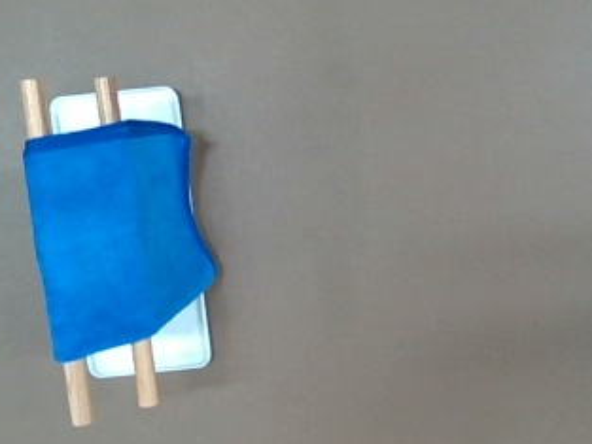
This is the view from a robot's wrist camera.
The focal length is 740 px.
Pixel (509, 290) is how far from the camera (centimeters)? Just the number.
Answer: 63.0
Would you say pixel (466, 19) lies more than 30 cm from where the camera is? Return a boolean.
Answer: true
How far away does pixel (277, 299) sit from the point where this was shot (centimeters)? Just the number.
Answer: 64.2
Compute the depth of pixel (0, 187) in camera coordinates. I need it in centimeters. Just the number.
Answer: 65.1
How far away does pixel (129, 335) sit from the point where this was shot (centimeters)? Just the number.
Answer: 53.3
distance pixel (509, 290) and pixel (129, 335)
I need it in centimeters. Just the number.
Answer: 32.2
